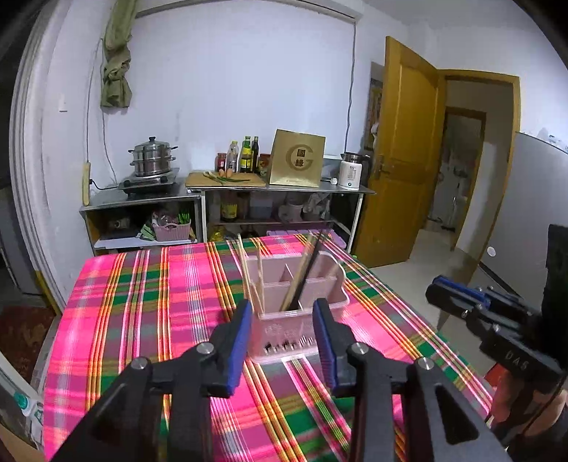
I want to know how far the plaid cloth at (145, 307) is from the camera. (Unit: cm) A rough figure will do.
37
The pink plastic utensil caddy at (299, 307) is how far from the camera? (Unit: cm) A rough figure will do.
31
depth from camera for the point at (189, 307)
(Unit: cm) A rough figure will do.
39
The point at (123, 305) — depth? (Unit: cm) A rough figure will do.
36
